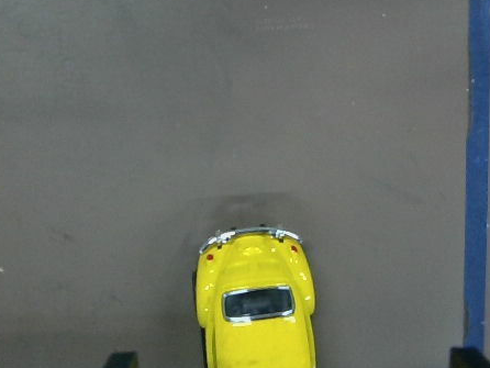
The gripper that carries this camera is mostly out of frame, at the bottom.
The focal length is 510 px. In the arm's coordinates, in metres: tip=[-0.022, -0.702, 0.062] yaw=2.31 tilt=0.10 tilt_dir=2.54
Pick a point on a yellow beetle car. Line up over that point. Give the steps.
Yellow beetle car: pixel (254, 283)
Spot straight below the gripper: (281, 338)
Offset right in the image ≈ -0.009 m
Offset up in the image ≈ 0.017 m
Image right, in the arm's axes = (cos(yaw), sin(yaw)) = (cos(2.31), sin(2.31)) = (-0.674, 0.739)
Image up, in the arm's axes = (-sin(yaw), cos(yaw)) = (-0.739, -0.674)
Move = offset right × image right + offset up × image up = -0.009 × (-0.674, 0.739) + 0.017 × (-0.739, -0.674) = (-0.006, -0.018) m
New position = tip + move = (-0.022, -0.702) + (-0.006, -0.018) = (-0.028, -0.720) m
Distance to move = √((-0.006)² + (-0.018)²) = 0.019 m
Lined up already (within 0.02 m)? 0.019 < 0.02, so yes
